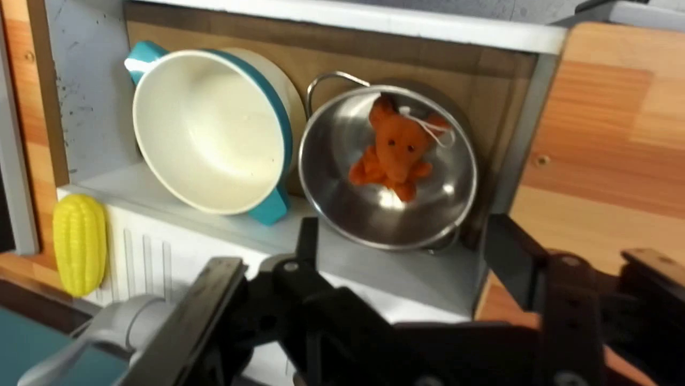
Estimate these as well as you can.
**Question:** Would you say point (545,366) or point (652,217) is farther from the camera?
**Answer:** Point (652,217).

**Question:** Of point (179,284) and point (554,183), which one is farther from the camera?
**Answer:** Point (179,284).

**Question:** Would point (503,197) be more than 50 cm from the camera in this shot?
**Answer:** No.

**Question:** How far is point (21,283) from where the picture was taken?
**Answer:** 37.7 cm.

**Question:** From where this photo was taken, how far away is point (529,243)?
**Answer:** 13.1 cm.

